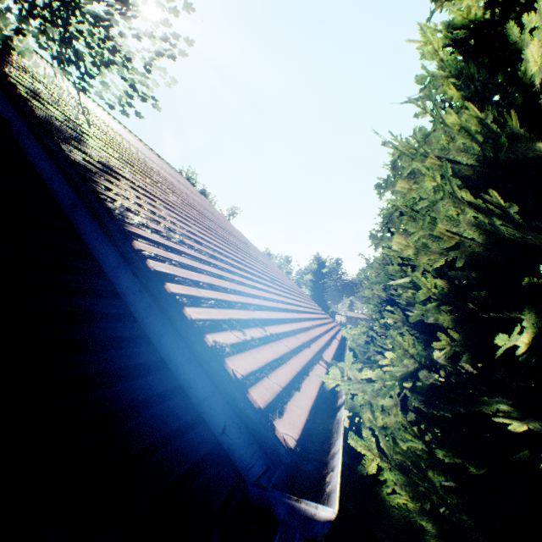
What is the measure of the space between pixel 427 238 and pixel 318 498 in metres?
2.61

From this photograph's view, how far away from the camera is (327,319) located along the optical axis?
8969 mm

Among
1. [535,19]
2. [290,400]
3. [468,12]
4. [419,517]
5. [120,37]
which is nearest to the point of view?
[290,400]

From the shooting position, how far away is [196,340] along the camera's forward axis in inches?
57.0

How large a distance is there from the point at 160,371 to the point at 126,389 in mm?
265

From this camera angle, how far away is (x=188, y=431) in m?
1.30

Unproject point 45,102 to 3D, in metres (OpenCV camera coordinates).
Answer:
(-2.16, -1.61, 2.60)

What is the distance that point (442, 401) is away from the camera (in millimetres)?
2277

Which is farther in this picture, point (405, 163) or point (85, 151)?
point (405, 163)

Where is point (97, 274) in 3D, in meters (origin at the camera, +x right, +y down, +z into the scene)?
(-1.10, 0.02, 1.71)

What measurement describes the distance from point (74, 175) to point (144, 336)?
127cm

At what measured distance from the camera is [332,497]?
116cm

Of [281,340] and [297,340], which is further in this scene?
[297,340]

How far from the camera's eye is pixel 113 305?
62.9 inches

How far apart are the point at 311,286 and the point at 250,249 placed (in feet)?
159

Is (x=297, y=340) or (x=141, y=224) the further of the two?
(x=297, y=340)

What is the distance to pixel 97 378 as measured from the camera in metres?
1.15

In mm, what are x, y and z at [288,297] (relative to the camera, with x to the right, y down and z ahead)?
(349, 536, 5449)

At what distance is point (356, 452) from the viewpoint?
11.4 ft

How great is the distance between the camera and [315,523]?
1.06 metres

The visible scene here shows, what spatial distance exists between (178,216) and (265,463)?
276 cm

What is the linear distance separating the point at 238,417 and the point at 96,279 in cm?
119

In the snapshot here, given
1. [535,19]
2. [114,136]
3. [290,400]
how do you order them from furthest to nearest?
1. [114,136]
2. [535,19]
3. [290,400]
